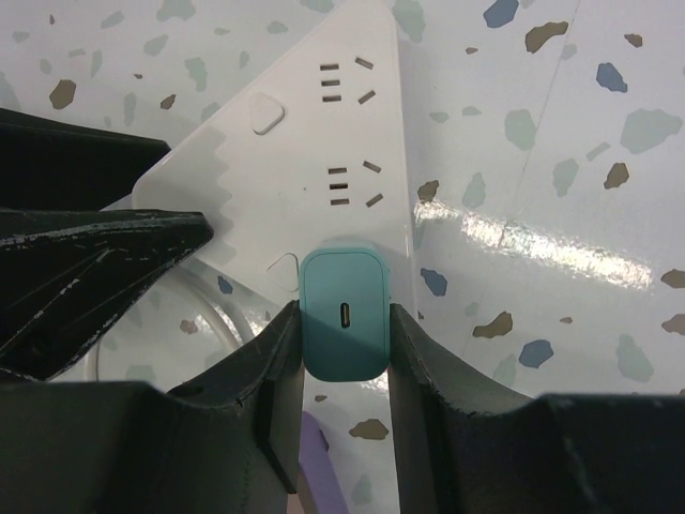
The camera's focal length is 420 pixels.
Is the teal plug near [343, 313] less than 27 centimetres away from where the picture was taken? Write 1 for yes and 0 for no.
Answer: 1
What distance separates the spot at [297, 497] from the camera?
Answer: 17.4 centimetres
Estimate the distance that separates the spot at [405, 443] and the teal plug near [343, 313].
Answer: 4.1 centimetres
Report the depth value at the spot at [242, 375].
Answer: 8.4 centimetres
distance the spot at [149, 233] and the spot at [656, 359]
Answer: 21.6 centimetres
